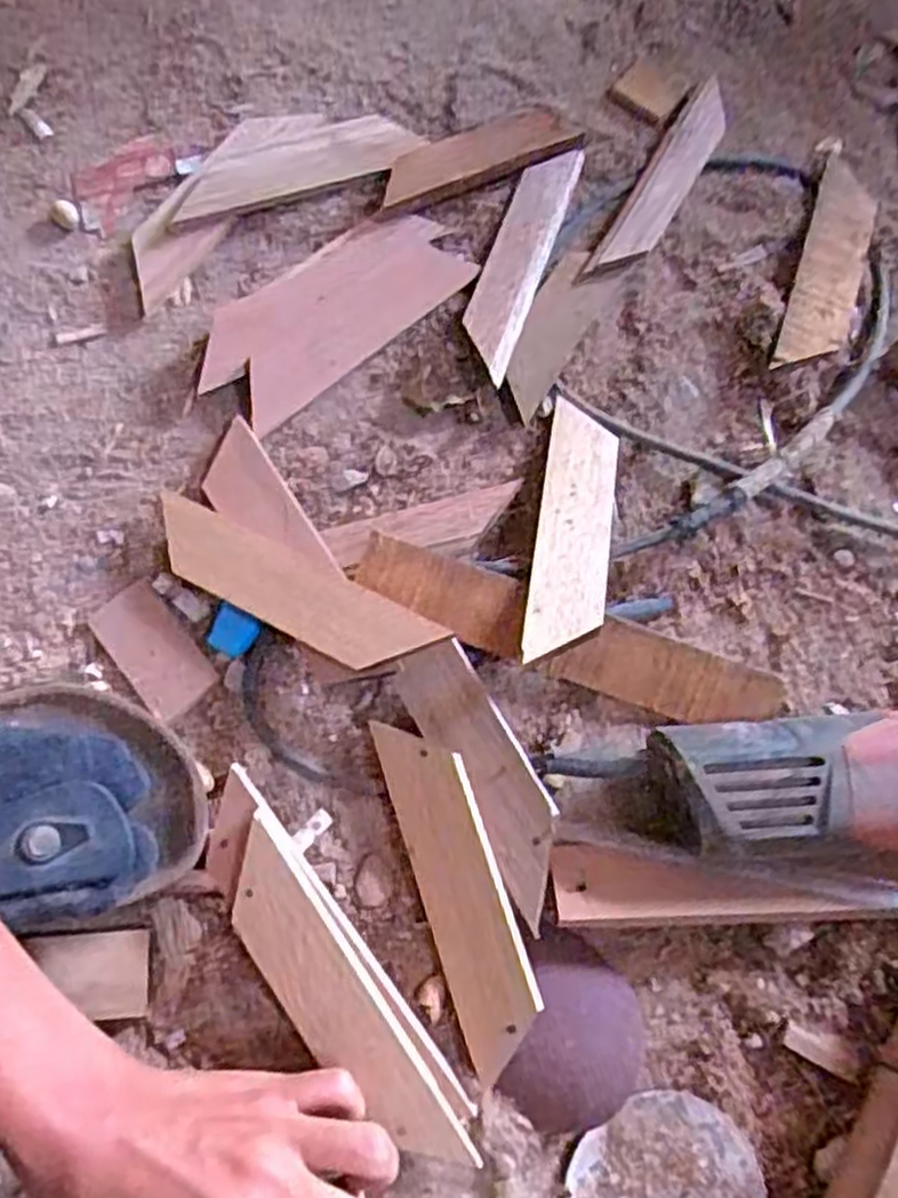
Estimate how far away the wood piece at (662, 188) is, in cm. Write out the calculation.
Opposite edges: (715, 78), (593, 277)
Actual span ≈ 13.6 cm
Span in pixels = √((715 − 593)² + (277 − 78)²) = 233 px
Focal length ≈ 880 px
Distance from the camera = focal length × actual span ÷ span in pixels = 880 × 13.6 ÷ 233 = 51.4 cm
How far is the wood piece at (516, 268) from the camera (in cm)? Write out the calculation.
Opposite edges: (580, 149), (492, 383)
Actual span ≈ 14.1 cm
Span in pixels = √((580 − 492)² + (383 − 149)²) = 250 px
Distance from the camera = focal length × actual span ÷ span in pixels = 880 × 14.1 ÷ 250 = 49.6 cm
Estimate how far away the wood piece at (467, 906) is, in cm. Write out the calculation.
Opposite edges: (381, 722), (495, 1083)
Actual span ≈ 16.6 cm
Span in pixels = √((495 − 381)² + (1083 − 722)²) = 379 px
Distance from the camera = focal length × actual span ÷ span in pixels = 880 × 16.6 ÷ 379 = 38.5 cm
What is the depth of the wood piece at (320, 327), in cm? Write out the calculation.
Opposite edges: (200, 394), (433, 221)
Actual span ≈ 15.8 cm
Span in pixels = √((433 − 200)² + (394 − 221)²) = 290 px
Distance from the camera = focal length × actual span ÷ span in pixels = 880 × 15.8 ÷ 290 = 47.9 cm
